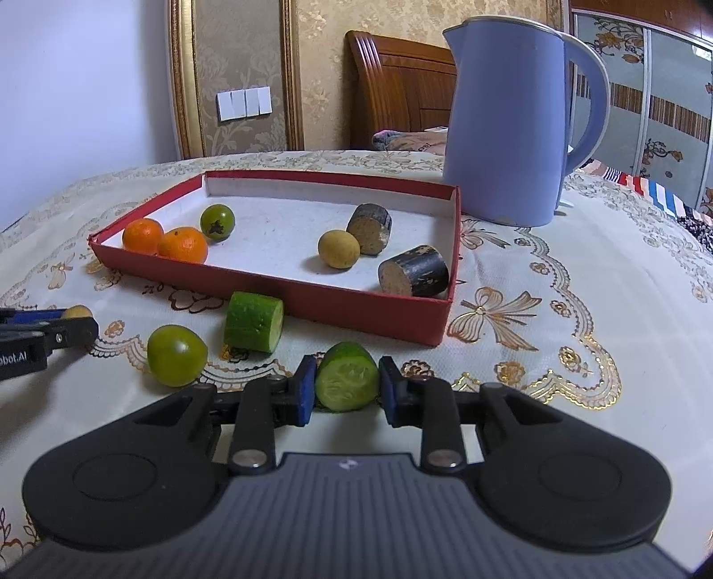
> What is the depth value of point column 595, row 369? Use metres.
0.160 m
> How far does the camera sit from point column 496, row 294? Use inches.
8.9 in
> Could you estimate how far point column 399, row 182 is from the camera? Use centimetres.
32.9 cm
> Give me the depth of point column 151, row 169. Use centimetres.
60.8 cm
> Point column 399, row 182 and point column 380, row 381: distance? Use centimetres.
24.8 cm
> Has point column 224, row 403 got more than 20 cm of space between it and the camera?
no
